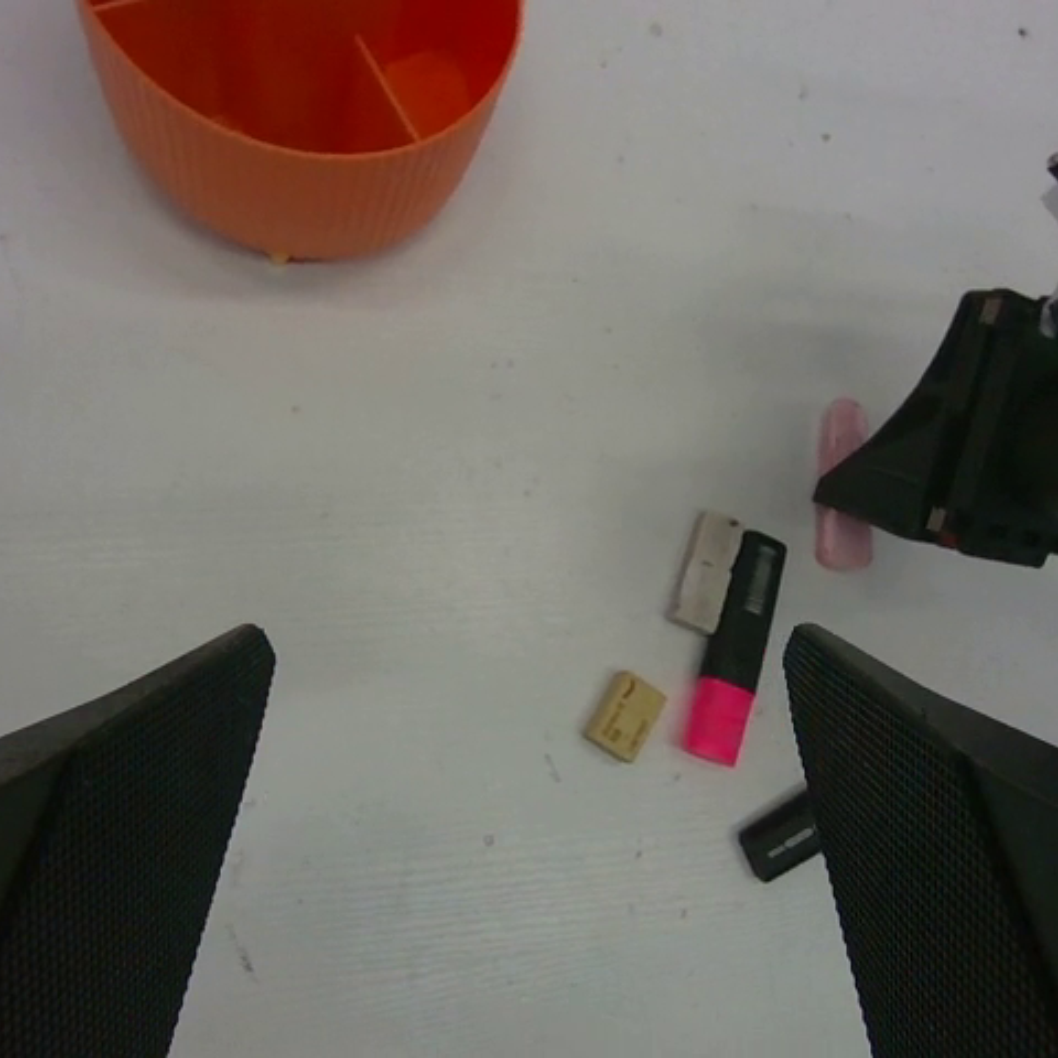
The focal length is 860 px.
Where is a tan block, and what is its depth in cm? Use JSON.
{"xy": [622, 715], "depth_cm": 35.9}
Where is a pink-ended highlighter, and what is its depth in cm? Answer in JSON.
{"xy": [732, 644], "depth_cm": 37.8}
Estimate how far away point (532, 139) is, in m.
0.408
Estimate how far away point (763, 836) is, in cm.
36.9
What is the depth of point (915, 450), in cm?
34.9
